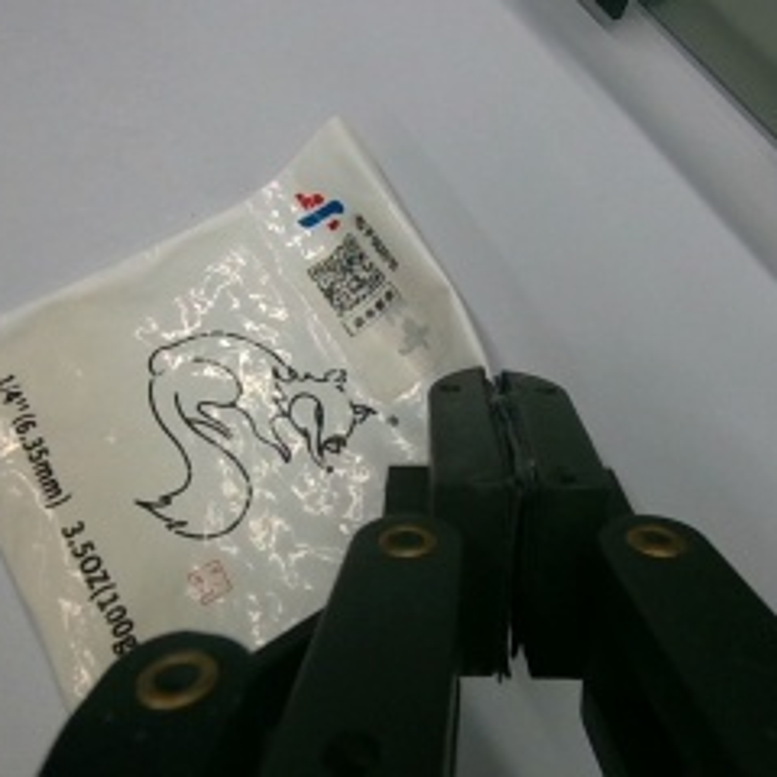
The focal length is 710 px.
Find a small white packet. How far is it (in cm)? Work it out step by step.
Pixel: (179, 412)
Opposite edges: (2, 545), (456, 295)
Size in pixels = sqrt((456 - 2)^2 + (545 - 295)^2) = 518 px
Actual size: about 8.3 cm
Depth = focal length * actual size / size in pixels = 710 * 8.3 / 518 = 11.4 cm
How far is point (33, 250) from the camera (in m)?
0.127
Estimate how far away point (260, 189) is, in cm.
13.3
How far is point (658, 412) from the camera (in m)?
0.118
